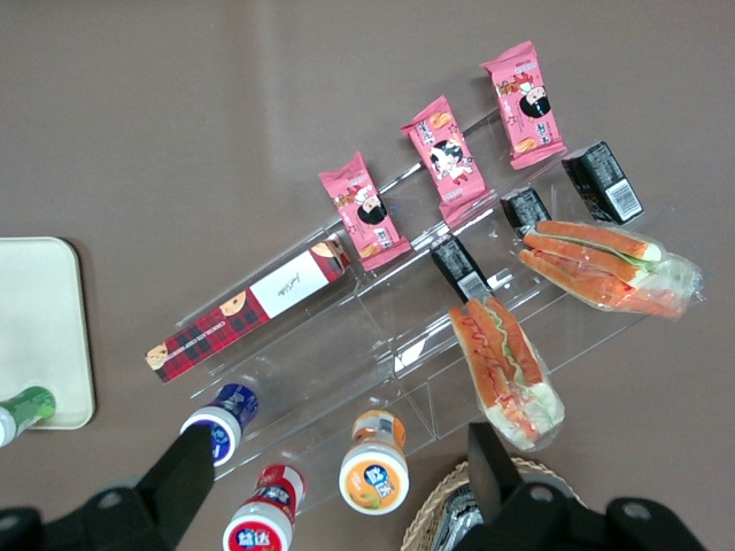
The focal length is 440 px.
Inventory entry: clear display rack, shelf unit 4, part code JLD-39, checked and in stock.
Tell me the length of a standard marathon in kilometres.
about 42.2 kilometres
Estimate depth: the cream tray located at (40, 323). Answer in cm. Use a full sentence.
The scene depth at the cream tray located at (40, 323) is 59.8 cm.
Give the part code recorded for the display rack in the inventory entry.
JLD-39
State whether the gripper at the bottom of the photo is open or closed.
The gripper is open, with a wide gap between its two black fingers.
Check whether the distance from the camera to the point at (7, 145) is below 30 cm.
no
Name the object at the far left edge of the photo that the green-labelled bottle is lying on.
a cream tray
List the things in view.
There are three pink snack packets, a red plaid box with cookie pictures, three black packs, two wrapped sandwiches, several bottles with white caps, a clear plastic rack, a cream tray, part of a woven basket and a black gripper.
